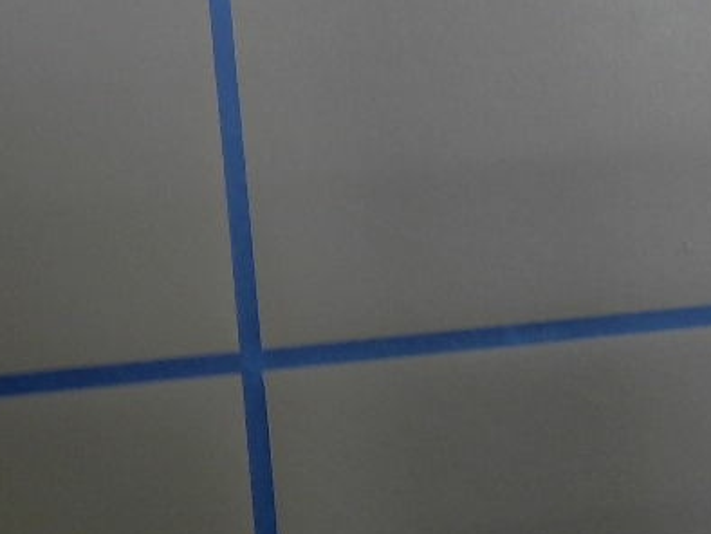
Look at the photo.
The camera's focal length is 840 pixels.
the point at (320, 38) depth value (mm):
387
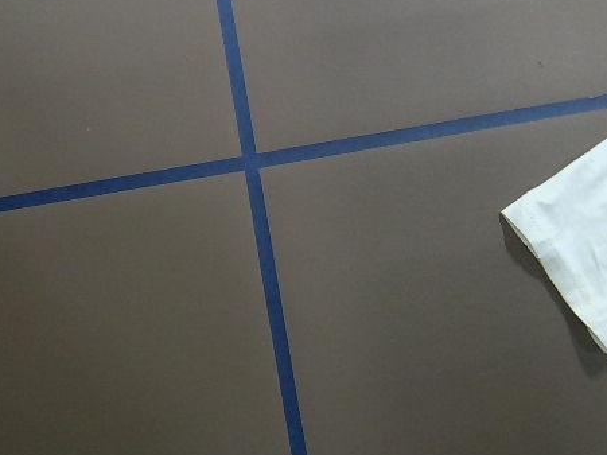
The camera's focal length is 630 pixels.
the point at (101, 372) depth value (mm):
405
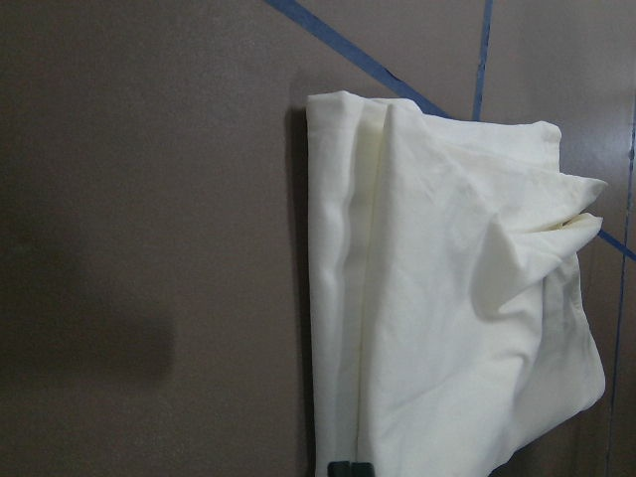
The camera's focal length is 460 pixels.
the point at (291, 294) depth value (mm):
224
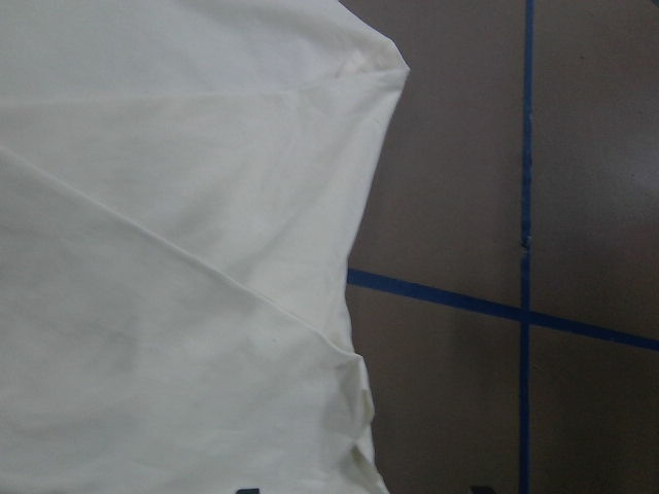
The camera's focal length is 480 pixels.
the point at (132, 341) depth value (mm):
228
